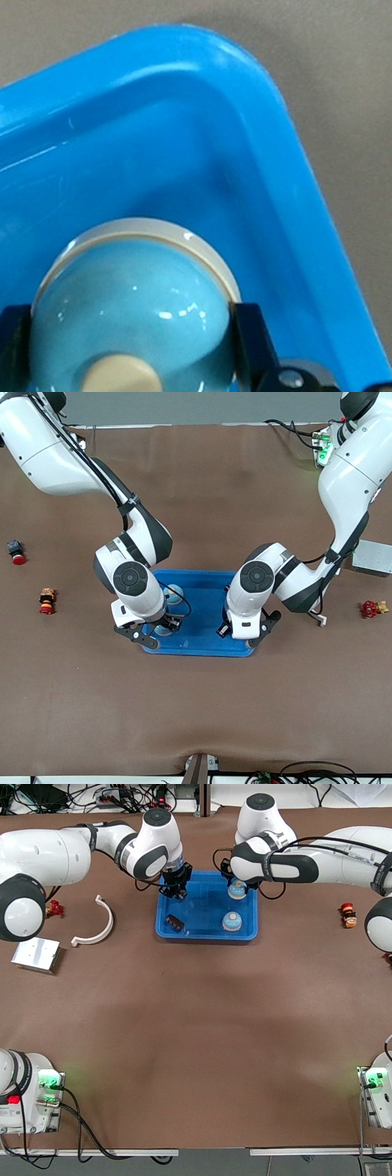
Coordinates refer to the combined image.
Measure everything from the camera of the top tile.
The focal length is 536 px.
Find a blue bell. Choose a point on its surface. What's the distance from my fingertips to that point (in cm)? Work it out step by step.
Where the fingertips would meet: pixel (131, 327), depth ≈ 16.4 cm
Blue bell: pixel (128, 352), depth ≈ 12.7 cm
Ahead = object depth - fingertip depth = 12.7 - 16.4 = -3.7 cm
Right of the fingertips ≈ 0.2 cm
Down from the fingertips ≈ -0.7 cm
Total distance = √(ahead² + right² + down²) = √((-3.7)² + 0.2² + (-0.7)²) = 3.8 cm
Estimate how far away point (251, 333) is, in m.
0.14
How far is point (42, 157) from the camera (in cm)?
19.3
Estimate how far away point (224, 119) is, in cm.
17.4
